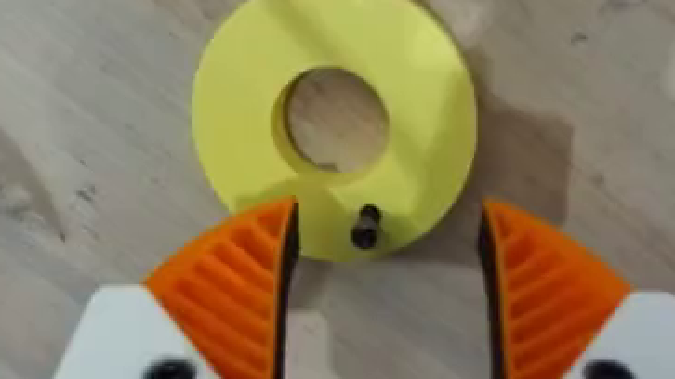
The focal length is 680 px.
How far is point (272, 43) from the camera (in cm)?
20.9
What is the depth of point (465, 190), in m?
0.230
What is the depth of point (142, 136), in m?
0.240
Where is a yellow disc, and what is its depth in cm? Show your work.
Pixel: (322, 23)
Edges: (214, 38), (459, 189)
Size in pixels = √((459 - 214)² + (189 - 38)²) = 288 px
Physical size ≈ 9.0 cm
Distance from the camera = focal length · physical size / size in pixels = 680 · 9.0 / 288 = 21.2 cm
